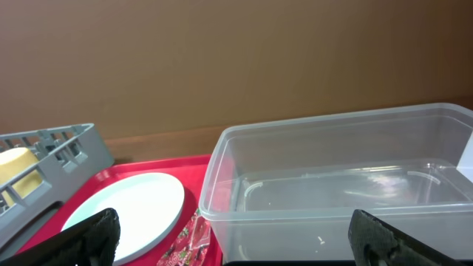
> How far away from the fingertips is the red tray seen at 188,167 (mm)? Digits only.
392
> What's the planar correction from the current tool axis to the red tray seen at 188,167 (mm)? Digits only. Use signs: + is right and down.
[-94, 189]
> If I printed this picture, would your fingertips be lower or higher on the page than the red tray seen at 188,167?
lower
